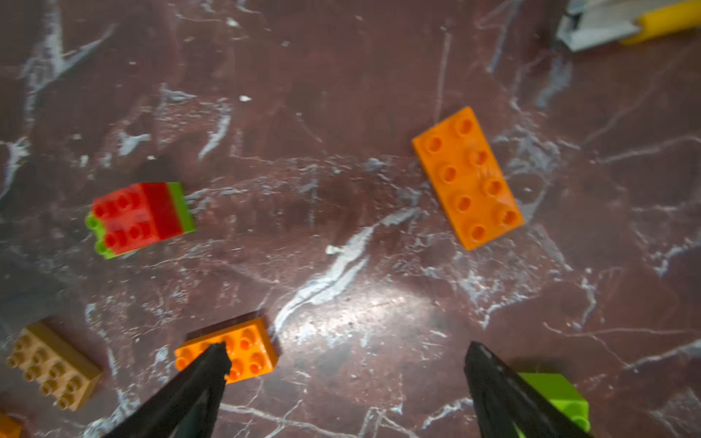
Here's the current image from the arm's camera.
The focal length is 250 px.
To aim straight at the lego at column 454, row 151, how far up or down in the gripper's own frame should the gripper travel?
5.8 centimeters up
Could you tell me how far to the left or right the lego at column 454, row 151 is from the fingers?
5.6 centimeters to the right
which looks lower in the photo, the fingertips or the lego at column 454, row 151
the fingertips
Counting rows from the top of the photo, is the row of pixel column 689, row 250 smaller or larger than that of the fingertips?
smaller
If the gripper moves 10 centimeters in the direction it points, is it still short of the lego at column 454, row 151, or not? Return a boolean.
false
